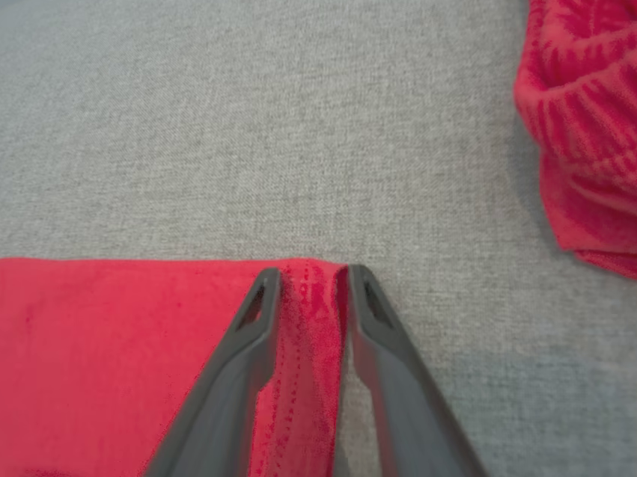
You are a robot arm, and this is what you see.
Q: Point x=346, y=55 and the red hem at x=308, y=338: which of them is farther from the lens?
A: point x=346, y=55
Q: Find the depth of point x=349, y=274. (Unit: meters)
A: approximately 0.094 meters
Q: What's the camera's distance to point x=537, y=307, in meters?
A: approximately 0.090 meters
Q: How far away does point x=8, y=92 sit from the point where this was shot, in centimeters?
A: approximately 18.9 centimeters
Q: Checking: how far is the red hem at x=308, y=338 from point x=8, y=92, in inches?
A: approximately 8.6 inches
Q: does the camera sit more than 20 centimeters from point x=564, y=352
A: no
